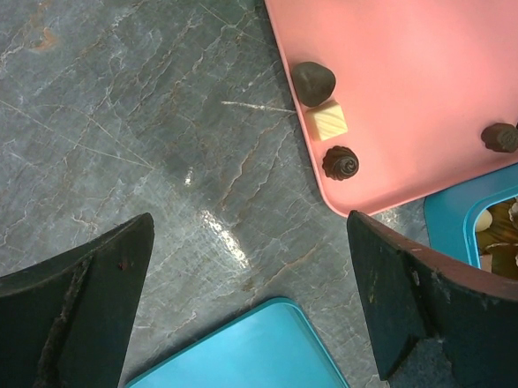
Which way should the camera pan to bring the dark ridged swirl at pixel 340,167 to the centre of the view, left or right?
Right.
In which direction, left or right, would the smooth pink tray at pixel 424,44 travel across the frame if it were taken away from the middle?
Right.
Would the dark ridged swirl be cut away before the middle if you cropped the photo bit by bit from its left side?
No.
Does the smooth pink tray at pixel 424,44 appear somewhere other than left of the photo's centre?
Yes.
